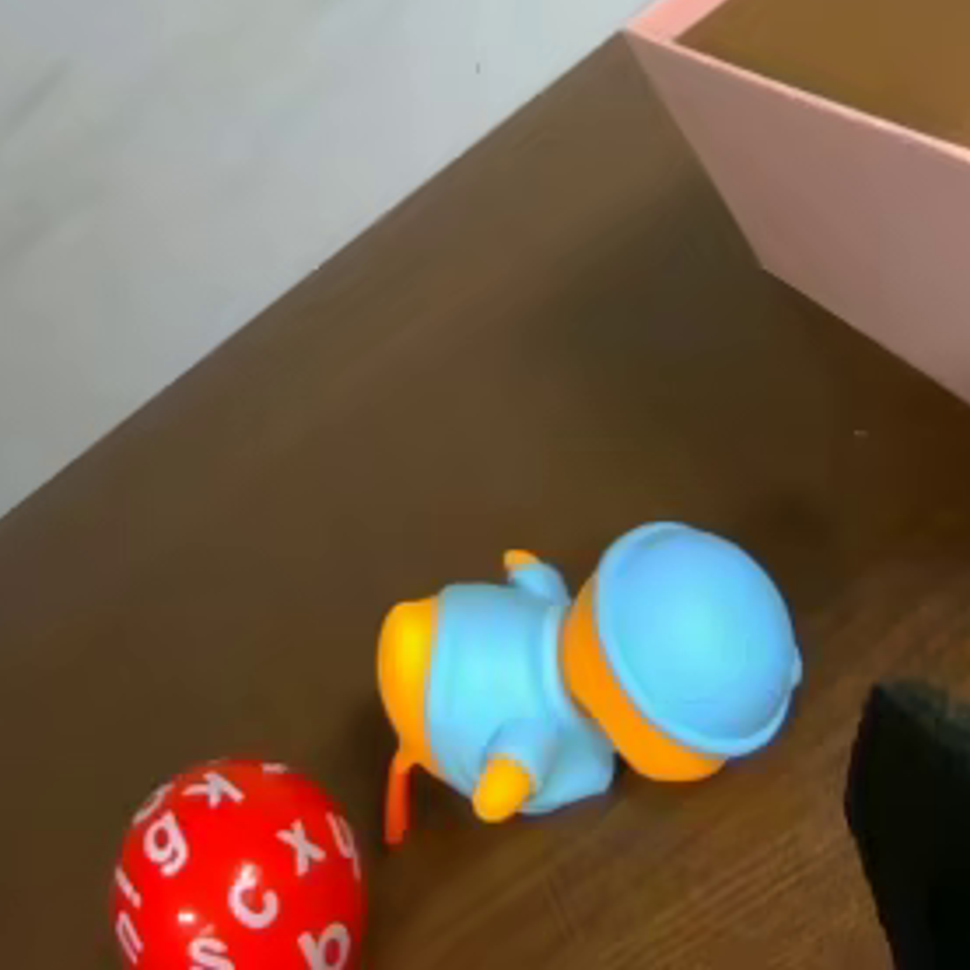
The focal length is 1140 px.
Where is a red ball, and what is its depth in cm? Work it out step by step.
Location: (236, 898)
Opposite edges: (120, 864), (358, 864)
Size in pixels = 358 - 120 = 238 px
Real size ≈ 5.8 cm
Depth = focal length × real size / size in pixels = 1140 × 5.8 / 238 = 27.8 cm
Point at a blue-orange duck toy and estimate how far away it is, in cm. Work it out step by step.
Location: (541, 677)
Opposite edges: (387, 710), (788, 626)
Size in pixels = √((788 - 387)² + (710 - 626)²) = 410 px
Real size ≈ 10.1 cm
Depth = focal length × real size / size in pixels = 1140 × 10.1 / 410 = 28.1 cm
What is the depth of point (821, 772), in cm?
25.3
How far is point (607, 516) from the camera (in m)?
0.355
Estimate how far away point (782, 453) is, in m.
0.328
